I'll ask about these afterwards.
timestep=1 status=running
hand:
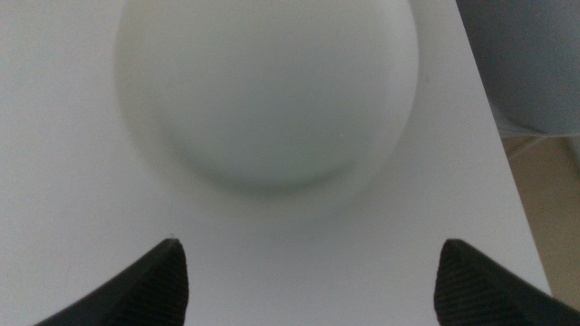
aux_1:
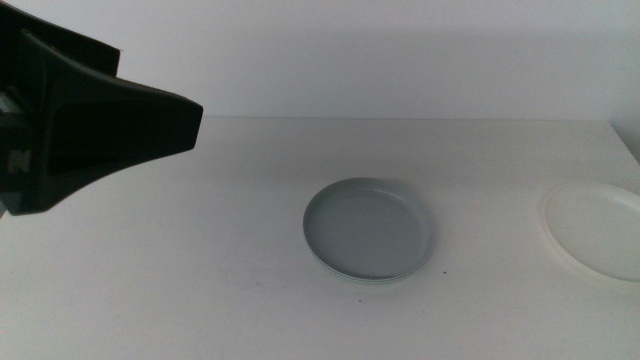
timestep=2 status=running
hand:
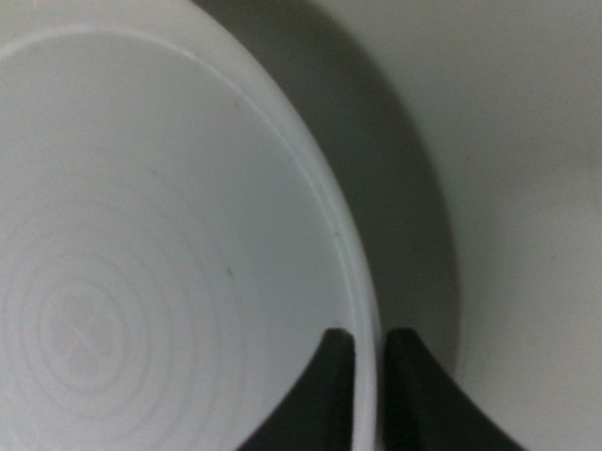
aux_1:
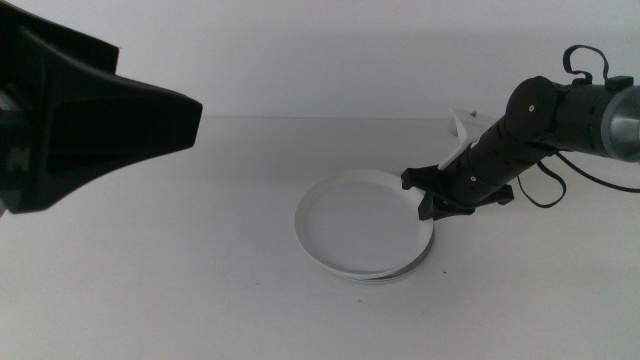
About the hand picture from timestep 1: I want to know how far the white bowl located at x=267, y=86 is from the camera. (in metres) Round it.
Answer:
About 0.26 meters.
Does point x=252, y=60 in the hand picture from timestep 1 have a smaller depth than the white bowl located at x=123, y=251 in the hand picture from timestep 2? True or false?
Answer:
False.
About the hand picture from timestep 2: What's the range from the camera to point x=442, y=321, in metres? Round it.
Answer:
About 0.16 meters.
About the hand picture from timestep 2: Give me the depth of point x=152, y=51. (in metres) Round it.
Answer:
About 0.19 meters.
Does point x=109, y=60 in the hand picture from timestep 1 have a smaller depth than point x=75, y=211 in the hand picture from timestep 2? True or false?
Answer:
False.
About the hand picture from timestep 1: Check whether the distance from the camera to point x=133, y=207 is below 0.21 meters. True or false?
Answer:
False.
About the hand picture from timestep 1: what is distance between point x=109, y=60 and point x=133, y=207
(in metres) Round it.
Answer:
About 0.10 meters.
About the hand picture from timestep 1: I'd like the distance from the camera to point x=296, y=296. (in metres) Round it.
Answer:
About 0.27 meters.
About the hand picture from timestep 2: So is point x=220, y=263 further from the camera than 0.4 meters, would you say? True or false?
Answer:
False.
